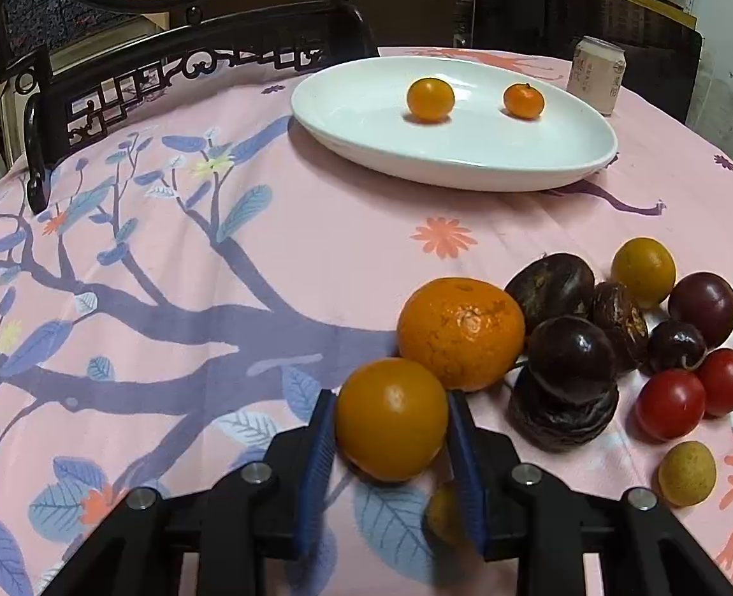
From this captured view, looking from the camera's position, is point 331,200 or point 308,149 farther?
point 308,149

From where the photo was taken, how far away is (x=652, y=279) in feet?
0.507

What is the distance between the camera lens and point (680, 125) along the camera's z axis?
382 millimetres

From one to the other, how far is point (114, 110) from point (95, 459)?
34.8cm

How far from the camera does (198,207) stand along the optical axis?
0.728 feet

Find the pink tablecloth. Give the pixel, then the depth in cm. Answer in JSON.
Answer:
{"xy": [135, 278], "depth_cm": 18.3}

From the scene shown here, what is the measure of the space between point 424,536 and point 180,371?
0.367 feet

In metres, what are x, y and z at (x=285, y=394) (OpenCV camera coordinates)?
(-0.030, 0.036, 0.141)

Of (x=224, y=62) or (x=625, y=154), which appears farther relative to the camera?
(x=224, y=62)

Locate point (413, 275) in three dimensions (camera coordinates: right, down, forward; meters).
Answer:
(0.022, -0.010, 0.183)

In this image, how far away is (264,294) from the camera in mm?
174

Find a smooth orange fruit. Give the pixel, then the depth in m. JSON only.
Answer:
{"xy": [391, 418], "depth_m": 0.103}

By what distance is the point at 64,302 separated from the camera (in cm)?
17.3

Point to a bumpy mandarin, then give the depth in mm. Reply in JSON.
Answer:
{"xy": [461, 332], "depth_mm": 121}

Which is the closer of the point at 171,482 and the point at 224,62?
the point at 171,482

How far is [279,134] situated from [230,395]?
0.689ft

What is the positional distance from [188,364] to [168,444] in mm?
35

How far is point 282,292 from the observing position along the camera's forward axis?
17.4cm

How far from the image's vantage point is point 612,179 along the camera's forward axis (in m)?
0.259

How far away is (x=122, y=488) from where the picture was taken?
0.112 m

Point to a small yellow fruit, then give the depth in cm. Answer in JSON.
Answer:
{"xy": [441, 512], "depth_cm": 10.0}
